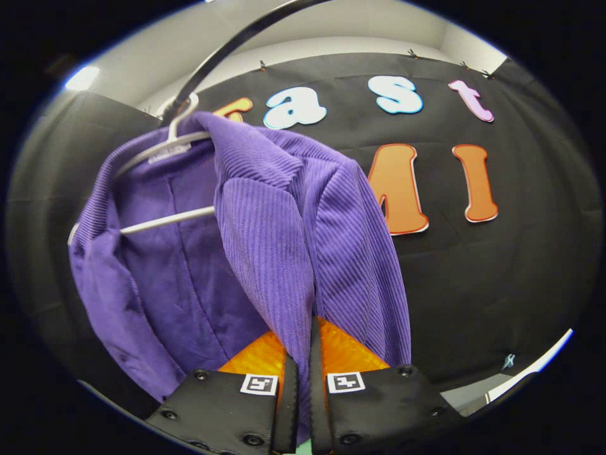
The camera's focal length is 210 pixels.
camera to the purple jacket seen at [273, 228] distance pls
Somewhere near 5.0 inches.
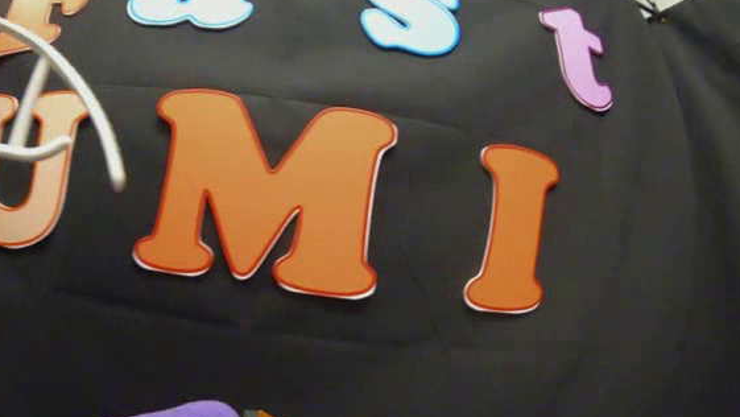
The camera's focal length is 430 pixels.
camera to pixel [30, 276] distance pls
Somewhere near 21.5 inches.
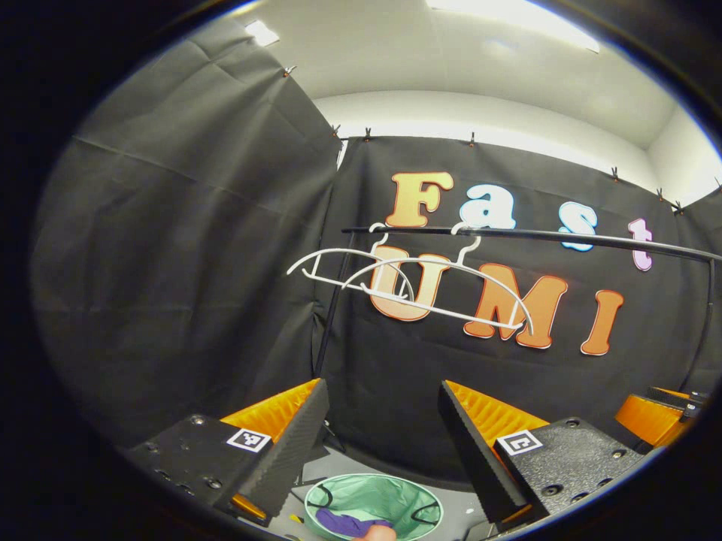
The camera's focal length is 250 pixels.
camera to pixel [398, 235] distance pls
Somewhere near 39.1 inches.
